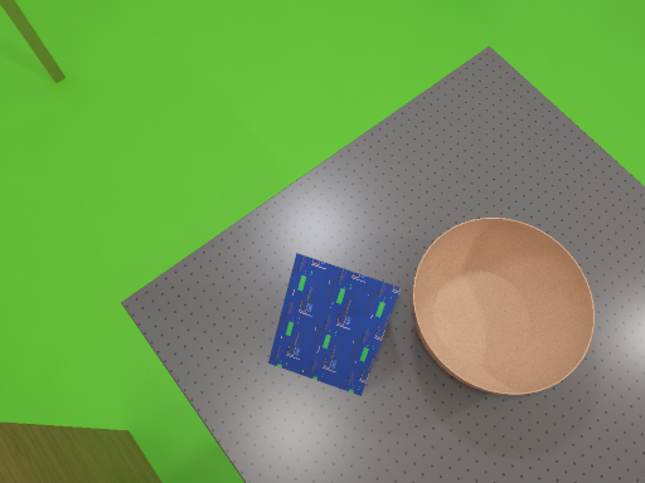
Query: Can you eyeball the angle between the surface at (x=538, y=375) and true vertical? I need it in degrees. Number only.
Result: 26
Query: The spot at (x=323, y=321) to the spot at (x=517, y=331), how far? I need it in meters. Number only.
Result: 0.31
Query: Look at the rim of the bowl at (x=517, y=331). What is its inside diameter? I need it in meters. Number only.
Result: 0.25
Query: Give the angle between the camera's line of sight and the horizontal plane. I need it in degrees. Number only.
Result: 69
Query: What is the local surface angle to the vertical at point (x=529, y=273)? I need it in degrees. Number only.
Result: 38
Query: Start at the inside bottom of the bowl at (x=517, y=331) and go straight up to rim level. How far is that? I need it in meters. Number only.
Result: 0.10
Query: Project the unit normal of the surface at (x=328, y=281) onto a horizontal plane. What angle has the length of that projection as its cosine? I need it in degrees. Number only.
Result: 44
